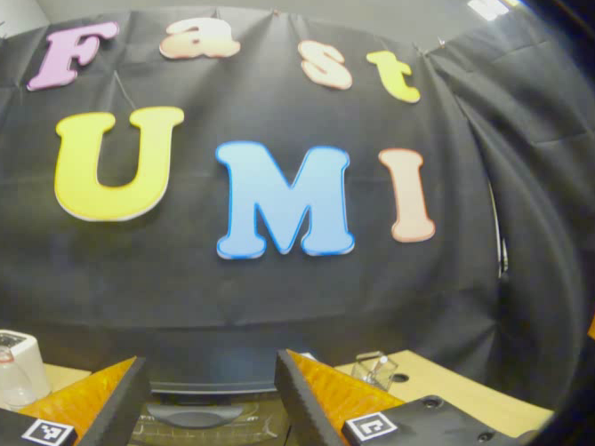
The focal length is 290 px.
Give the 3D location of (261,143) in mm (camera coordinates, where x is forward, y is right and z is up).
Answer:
(731, -88, 241)

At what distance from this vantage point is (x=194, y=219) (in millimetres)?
634

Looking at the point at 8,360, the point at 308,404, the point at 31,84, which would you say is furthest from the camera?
the point at 31,84

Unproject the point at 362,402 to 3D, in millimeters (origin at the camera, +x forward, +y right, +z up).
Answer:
(91, 33, -77)

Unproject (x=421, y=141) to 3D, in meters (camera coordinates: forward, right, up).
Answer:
(0.981, 0.495, 0.337)

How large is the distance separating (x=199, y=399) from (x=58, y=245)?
1.765 ft

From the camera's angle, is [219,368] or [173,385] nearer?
[173,385]

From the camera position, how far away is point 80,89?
0.580 meters

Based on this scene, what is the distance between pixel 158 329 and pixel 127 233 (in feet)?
0.896

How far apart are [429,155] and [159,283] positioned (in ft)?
3.340

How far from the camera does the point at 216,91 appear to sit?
72.0 centimetres

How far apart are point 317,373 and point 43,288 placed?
27.75 inches

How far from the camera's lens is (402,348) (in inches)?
31.07

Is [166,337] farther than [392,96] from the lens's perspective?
No

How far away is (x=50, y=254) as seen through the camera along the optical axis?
1.577 feet

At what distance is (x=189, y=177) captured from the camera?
0.647 metres

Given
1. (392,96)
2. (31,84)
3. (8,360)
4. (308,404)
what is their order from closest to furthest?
(308,404)
(8,360)
(31,84)
(392,96)

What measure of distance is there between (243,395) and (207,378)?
0.384 metres

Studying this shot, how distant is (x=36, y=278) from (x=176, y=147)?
53.1 centimetres

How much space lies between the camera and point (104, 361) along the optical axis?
0.504m

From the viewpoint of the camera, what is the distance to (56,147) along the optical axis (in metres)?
0.522

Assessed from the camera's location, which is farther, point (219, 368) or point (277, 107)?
point (277, 107)

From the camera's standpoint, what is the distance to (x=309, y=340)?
0.685 meters
